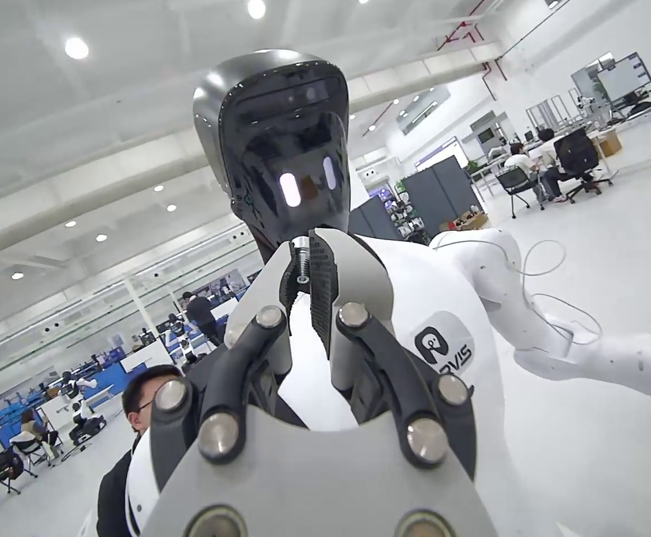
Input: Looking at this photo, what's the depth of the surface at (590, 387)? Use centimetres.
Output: 134.2 cm
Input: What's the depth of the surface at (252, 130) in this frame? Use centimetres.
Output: 24.4 cm
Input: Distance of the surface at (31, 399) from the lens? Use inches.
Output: 190.0 in
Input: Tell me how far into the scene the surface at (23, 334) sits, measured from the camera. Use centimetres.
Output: 534.0 cm
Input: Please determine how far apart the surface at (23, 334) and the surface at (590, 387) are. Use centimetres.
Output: 857.2 cm
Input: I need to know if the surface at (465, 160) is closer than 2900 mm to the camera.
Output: no
